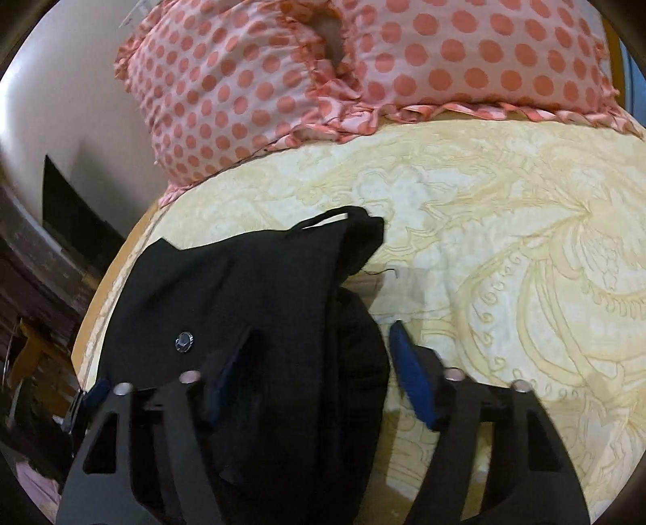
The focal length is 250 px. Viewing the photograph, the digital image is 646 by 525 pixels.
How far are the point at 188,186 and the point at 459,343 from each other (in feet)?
1.783

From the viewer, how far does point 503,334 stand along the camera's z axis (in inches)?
3.60

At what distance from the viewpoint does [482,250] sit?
12.2 centimetres

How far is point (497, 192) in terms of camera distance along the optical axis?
0.454 feet

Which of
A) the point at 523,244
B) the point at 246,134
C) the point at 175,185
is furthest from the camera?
the point at 175,185

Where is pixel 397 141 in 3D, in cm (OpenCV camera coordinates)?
(7.8, -12.4, 22.6)

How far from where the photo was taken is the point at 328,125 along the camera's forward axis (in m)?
0.278

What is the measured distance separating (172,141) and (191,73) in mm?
142

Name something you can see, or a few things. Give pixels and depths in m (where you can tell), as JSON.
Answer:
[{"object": "bedspread", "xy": [505, 250], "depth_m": 0.114}, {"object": "small silvery button", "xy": [184, 341]}]

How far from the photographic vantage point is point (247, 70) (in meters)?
0.271

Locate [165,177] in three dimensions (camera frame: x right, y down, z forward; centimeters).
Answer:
(-49.5, -27.1, 64.4)

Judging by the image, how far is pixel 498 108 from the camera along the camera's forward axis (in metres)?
0.190

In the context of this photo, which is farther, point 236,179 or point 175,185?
point 175,185

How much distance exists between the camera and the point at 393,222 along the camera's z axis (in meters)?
0.164

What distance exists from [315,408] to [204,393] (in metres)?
0.039

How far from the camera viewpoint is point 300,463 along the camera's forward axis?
2.59 inches

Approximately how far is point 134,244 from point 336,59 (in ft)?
1.852

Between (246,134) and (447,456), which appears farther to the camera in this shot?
(246,134)
